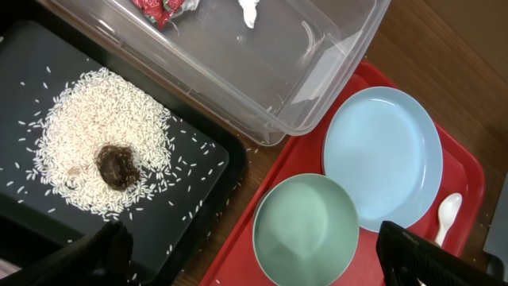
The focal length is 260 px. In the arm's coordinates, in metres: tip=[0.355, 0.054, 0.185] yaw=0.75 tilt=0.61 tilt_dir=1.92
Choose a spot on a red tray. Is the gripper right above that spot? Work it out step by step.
Red tray: at (235, 269)
Going straight down, the gripper lands at: (206, 190)
Gap right in the image ≈ 0.035 m
Gap up in the image ≈ -0.087 m
Image right, in the arm's axes = (cos(yaw), sin(yaw)) = (cos(0.75), sin(0.75)) = (0.732, 0.682)
Image up, in the arm's axes = (-sin(yaw), cos(yaw)) = (-0.682, 0.732)
Move = gap right * image right + gap up * image up = 0.035 * (0.732, 0.682) + (-0.087) * (-0.682, 0.732) = (0.085, -0.040) m
New position = tip + move = (0.355, 0.054) + (0.085, -0.040) = (0.440, 0.014) m
Length of the move = sqrt(0.085^2 + (-0.040)^2) = 0.094 m
Lined up (within 0.02 m)? 0.094 >= 0.02, so no
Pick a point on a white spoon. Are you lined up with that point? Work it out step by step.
White spoon: at (450, 205)
Going straight down, the gripper lands at: (206, 190)
Gap right in the image ≈ 0.344 m
Gap up in the image ≈ -0.024 m
Image right, in the arm's axes = (cos(yaw), sin(yaw)) = (cos(0.75), sin(0.75)) = (0.732, 0.682)
Image up, in the arm's axes = (-sin(yaw), cos(yaw)) = (-0.682, 0.732)
Move = gap right * image right + gap up * image up = 0.344 * (0.732, 0.682) + (-0.024) * (-0.682, 0.732) = (0.268, 0.217) m
New position = tip + move = (0.355, 0.054) + (0.268, 0.217) = (0.623, 0.271) m
Length of the move = sqrt(0.268^2 + 0.217^2) = 0.345 m
Lined up (within 0.02 m)? 0.345 >= 0.02, so no
